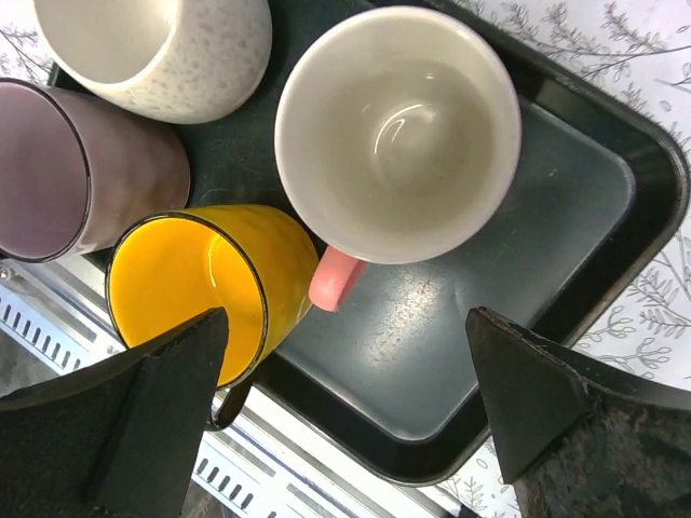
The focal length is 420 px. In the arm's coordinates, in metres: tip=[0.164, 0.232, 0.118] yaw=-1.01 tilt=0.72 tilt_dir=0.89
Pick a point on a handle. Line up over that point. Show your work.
Handle: at (339, 270)
Going straight down, the gripper lands at: (400, 260)
Offset right in the image ≈ -0.009 m
Offset up in the image ≈ 0.012 m, ignoring height (the point only appears below the landing spot because of the viewpoint)
Image right, in the arm's axes = (cos(yaw), sin(yaw)) = (cos(-1.01), sin(-1.01)) = (0.532, -0.847)
Image up, in the arm's axes = (-sin(yaw), cos(yaw)) = (0.847, 0.532)
Move = offset right * image right + offset up * image up = -0.009 * (0.532, -0.847) + 0.012 * (0.847, 0.532) = (0.005, 0.014) m
New position = tip + move = (0.164, 0.232) + (0.005, 0.014) = (0.169, 0.246) m
Distance to move = sqrt(0.005^2 + 0.014^2) = 0.015 m
Lined up to begin with (within 0.02 m)? 0.015 < 0.02, so yes
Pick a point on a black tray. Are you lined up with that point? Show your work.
Black tray: at (378, 372)
Going straight down, the gripper lands at: (400, 260)
Offset right in the image ≈ -0.013 m
Offset up in the image ≈ -0.075 m
Image right, in the arm's axes = (cos(yaw), sin(yaw)) = (cos(-1.01), sin(-1.01)) = (0.532, -0.847)
Image up, in the arm's axes = (-sin(yaw), cos(yaw)) = (0.847, 0.532)
Move = offset right * image right + offset up * image up = -0.013 * (0.532, -0.847) + (-0.075) * (0.847, 0.532) = (-0.070, -0.029) m
New position = tip + move = (0.164, 0.232) + (-0.070, -0.029) = (0.094, 0.203) m
Distance to move = sqrt((-0.070)^2 + (-0.029)^2) = 0.076 m
Lined up (within 0.02 m)? 0.076 >= 0.02, so no
